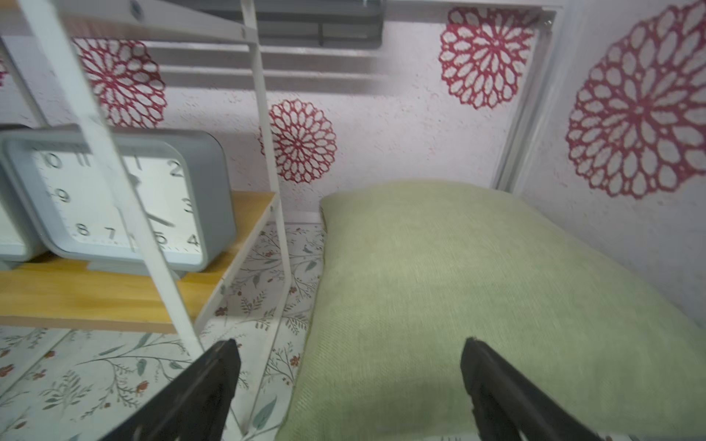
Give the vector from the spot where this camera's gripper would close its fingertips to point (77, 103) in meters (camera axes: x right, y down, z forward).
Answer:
(-0.111, -0.093, 0.004)

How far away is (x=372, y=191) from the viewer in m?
0.428

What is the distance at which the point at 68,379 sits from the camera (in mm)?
292

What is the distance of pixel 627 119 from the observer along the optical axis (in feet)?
1.077

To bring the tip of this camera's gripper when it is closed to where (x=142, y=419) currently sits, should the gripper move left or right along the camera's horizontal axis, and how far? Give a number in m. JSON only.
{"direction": "left", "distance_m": 0.052}

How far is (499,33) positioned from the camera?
449mm

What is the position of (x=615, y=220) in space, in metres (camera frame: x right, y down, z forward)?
(0.367, 0.006, 0.340)

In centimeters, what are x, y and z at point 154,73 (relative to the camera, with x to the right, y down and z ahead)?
(-38.3, -26.0, 48.1)

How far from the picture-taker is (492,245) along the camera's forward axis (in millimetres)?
280

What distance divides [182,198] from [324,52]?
0.400m

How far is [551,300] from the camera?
231 millimetres

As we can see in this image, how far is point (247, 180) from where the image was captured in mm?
585

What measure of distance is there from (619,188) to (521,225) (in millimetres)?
160

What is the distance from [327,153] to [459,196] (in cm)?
29.8

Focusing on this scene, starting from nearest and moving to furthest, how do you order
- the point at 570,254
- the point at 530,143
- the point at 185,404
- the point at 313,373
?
the point at 185,404 → the point at 313,373 → the point at 570,254 → the point at 530,143

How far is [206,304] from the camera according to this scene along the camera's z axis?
18.5 cm

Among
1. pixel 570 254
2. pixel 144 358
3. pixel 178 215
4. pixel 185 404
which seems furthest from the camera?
pixel 144 358

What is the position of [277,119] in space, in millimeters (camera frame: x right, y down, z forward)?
(-153, -190, 522)

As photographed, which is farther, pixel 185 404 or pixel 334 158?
pixel 334 158

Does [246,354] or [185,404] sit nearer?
[185,404]

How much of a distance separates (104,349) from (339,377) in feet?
1.104

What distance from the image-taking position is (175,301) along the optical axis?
15.3 centimetres

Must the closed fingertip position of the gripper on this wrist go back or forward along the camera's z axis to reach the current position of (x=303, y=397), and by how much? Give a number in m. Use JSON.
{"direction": "forward", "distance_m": 0.109}

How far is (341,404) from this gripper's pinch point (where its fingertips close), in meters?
0.139

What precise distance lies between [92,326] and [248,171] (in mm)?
438

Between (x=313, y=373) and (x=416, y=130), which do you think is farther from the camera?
(x=416, y=130)

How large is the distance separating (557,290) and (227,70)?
600 millimetres
